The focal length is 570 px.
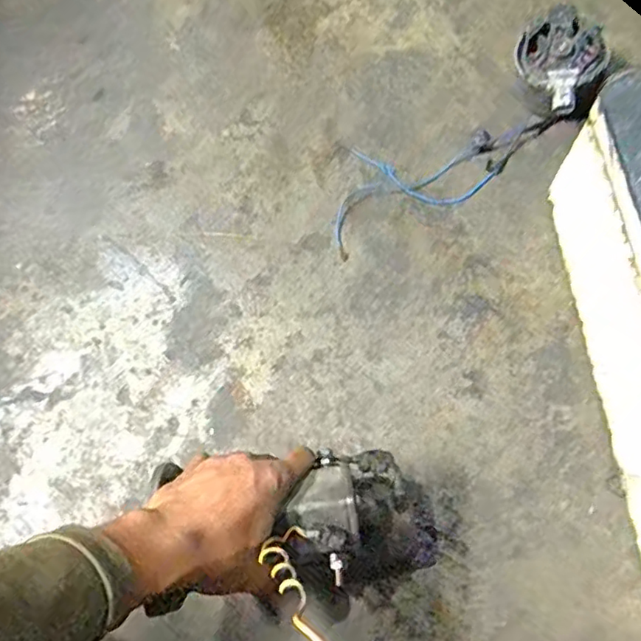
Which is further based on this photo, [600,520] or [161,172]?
[161,172]

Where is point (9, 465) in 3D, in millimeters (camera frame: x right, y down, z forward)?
(-312, 146, 582)

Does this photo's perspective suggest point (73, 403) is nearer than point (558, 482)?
No

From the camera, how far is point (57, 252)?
662 millimetres

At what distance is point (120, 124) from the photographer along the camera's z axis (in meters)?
0.73

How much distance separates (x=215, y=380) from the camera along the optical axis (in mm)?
597

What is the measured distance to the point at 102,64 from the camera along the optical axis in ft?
2.53

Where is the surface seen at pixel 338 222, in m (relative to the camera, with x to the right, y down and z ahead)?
(0.021, -0.113, 0.652)

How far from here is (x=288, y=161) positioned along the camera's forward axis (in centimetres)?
68.8

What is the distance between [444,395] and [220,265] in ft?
0.93

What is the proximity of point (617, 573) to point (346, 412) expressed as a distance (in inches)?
11.33

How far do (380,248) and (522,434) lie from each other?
0.25 m

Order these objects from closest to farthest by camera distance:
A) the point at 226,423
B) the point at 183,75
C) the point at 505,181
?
the point at 226,423 → the point at 505,181 → the point at 183,75

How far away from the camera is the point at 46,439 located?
58.8cm

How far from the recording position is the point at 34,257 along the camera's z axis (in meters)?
0.66

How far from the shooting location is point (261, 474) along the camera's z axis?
0.40 m

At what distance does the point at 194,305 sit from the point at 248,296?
60 millimetres

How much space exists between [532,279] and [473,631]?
354 millimetres

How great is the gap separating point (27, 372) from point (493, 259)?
20.45 inches

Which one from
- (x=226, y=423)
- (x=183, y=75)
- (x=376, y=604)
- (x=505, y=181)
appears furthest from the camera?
(x=183, y=75)

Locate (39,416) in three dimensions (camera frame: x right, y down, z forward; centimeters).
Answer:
(-29.1, 10.0, 59.9)

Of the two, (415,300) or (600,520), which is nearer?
(600,520)

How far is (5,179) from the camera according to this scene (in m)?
0.70
